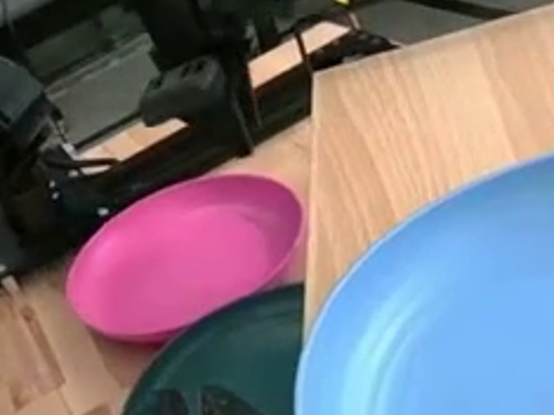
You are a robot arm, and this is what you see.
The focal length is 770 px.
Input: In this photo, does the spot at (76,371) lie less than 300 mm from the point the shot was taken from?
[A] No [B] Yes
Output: A
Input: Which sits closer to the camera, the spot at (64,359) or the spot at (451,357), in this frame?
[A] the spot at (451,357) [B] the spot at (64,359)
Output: A
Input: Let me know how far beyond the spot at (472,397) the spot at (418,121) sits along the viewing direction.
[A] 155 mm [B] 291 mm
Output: A
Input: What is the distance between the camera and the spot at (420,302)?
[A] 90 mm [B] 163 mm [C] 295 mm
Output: C
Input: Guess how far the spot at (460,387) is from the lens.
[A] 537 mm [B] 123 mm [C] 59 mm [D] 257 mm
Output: D
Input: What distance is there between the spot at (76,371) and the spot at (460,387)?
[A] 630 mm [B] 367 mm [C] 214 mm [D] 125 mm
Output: B
